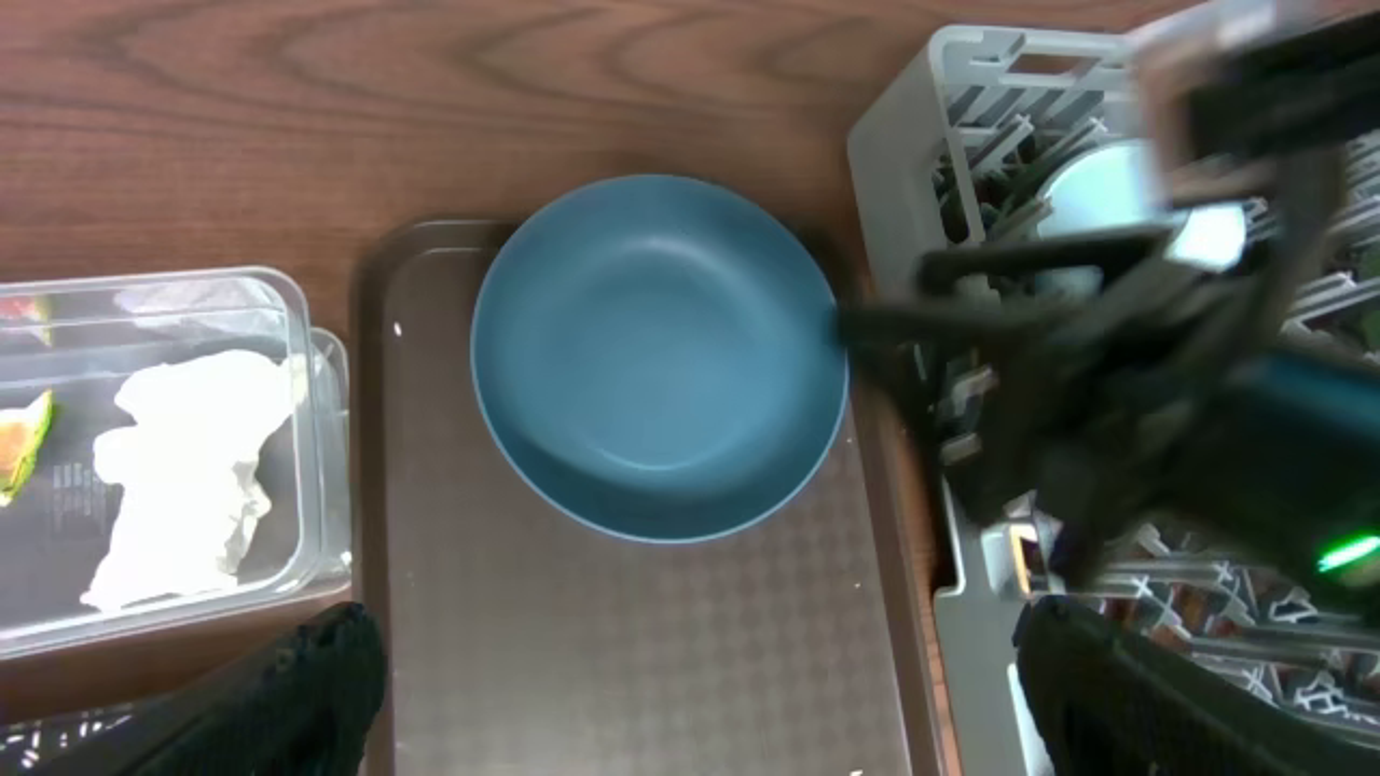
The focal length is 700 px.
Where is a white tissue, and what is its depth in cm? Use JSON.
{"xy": [186, 466], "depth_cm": 31.9}
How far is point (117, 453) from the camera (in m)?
0.315
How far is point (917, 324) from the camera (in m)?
0.190
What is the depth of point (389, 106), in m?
0.420
